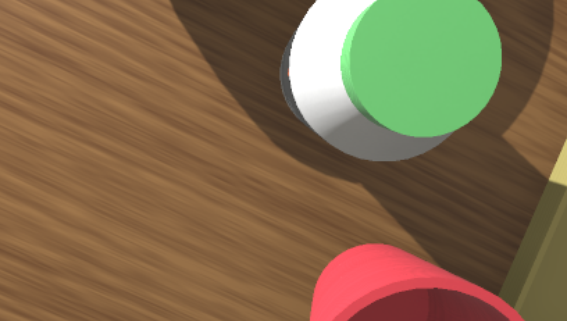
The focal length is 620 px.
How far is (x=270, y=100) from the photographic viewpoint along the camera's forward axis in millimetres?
239

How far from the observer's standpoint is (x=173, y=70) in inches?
9.29

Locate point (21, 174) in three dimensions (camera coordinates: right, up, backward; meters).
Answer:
(-0.101, -0.005, -0.238)

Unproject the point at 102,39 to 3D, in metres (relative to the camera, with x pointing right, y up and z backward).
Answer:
(-0.069, 0.046, -0.233)

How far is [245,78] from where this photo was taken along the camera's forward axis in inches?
9.34

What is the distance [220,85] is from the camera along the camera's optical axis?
23.7cm

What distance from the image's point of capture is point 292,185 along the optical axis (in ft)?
0.80

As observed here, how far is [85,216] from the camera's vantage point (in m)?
0.24

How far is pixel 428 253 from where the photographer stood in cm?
24.8

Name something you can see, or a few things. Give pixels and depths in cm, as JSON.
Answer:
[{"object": "bottle", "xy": [391, 64], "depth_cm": 12.0}]

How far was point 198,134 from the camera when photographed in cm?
23.9
